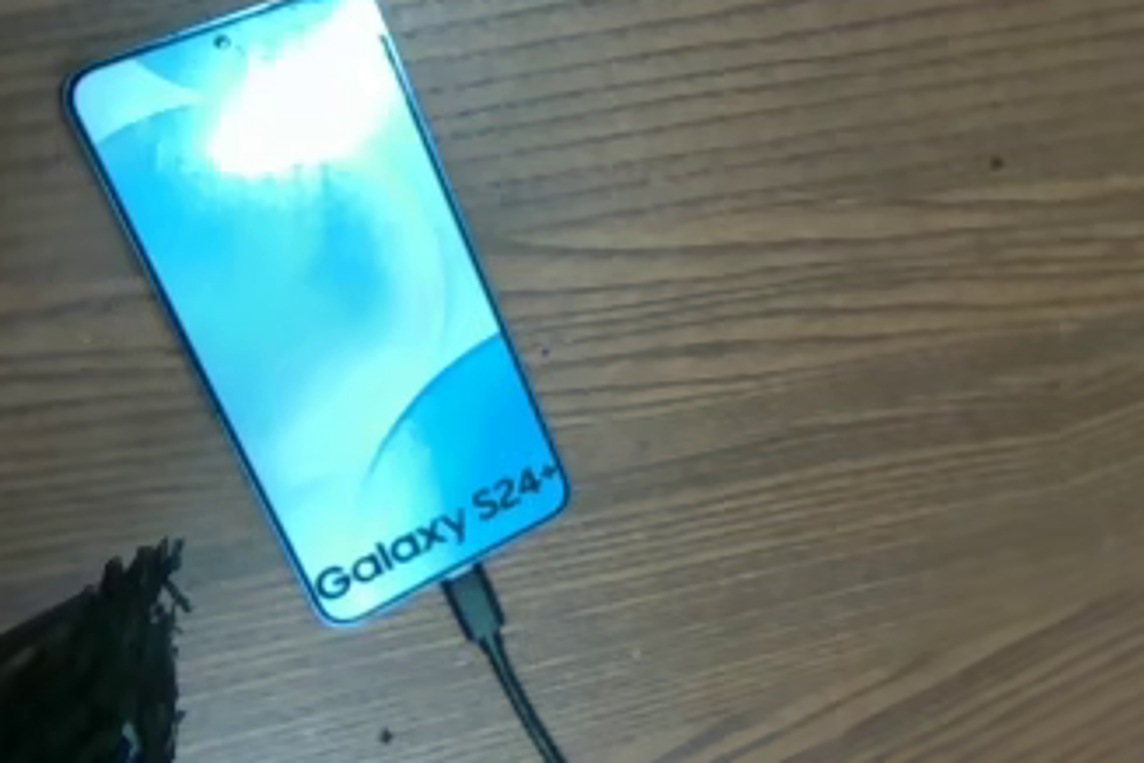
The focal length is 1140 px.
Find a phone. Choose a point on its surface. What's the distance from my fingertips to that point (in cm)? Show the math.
Where the fingertips would meet: pixel (715, 646), depth ≈ 9.5 cm
Phone: pixel (253, 134), depth ≈ 27.9 cm
Ahead = object depth − fingertip depth = 27.9 − 9.5 = 18.4 cm
Right of the fingertips ≈ -11.6 cm
Down from the fingertips ≈ -6.1 cm
Total distance = √(ahead² + right² + down²) = √(18.4² + (-11.6)² + (-6.1)²) = 22.6 cm
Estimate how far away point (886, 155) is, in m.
0.37
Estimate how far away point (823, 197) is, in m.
0.36
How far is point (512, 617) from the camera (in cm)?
33.3
